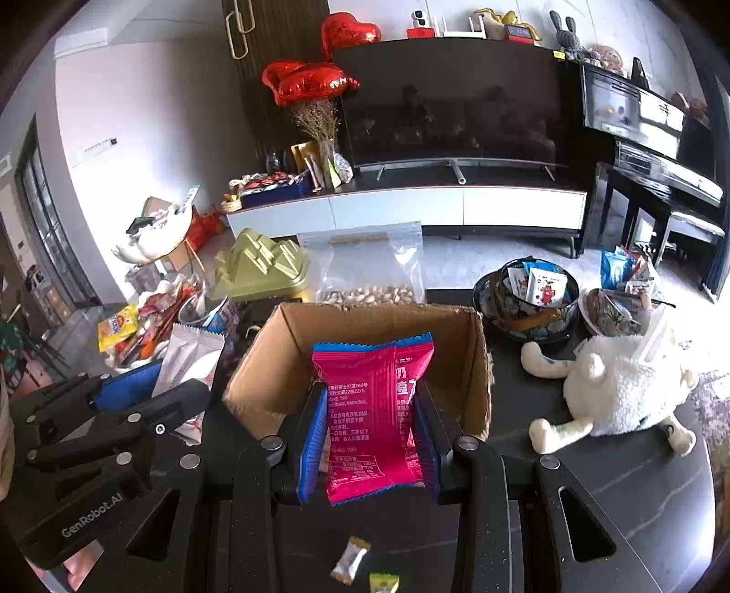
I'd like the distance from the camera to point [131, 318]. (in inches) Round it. Its depth is about 18 in.
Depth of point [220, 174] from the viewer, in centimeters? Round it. About 253 cm.
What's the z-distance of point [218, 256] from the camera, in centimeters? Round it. Maybe 47 cm.
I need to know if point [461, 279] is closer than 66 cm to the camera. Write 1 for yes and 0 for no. 0
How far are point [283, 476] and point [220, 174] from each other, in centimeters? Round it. Around 335 cm.
